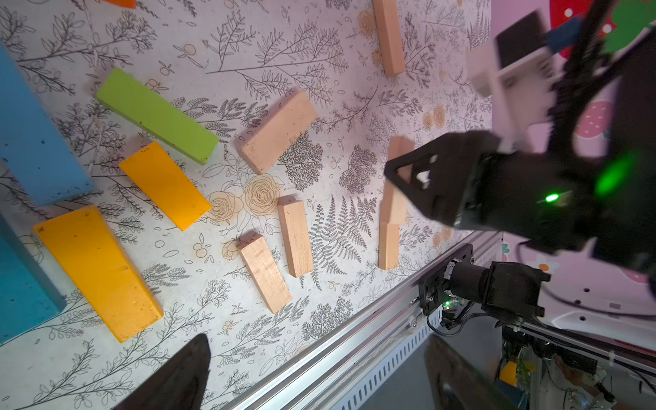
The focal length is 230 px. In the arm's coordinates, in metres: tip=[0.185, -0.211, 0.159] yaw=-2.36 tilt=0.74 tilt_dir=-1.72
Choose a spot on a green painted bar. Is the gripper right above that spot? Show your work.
Green painted bar: at (156, 115)
Going straight down, the gripper lands at: (226, 263)
Gap right in the image ≈ -0.050 m
Gap up in the image ≈ 0.114 m
Image right, in the arm's axes = (cos(yaw), sin(yaw)) = (cos(-2.36), sin(-2.36)) = (-0.710, -0.704)
Image up, in the arm's axes = (-sin(yaw), cos(yaw)) = (0.704, -0.710)
Move = gap right × image right + gap up × image up = -0.050 × (-0.710, -0.704) + 0.114 × (0.704, -0.710) = (0.116, -0.046) m
Target = tip + move = (0.185, -0.211) + (0.116, -0.046) = (0.301, -0.257) m
Distance to move = √(0.116² + (-0.046)²) = 0.125 m
Lined up (within 0.02 m)? 0.125 ≥ 0.02, so no
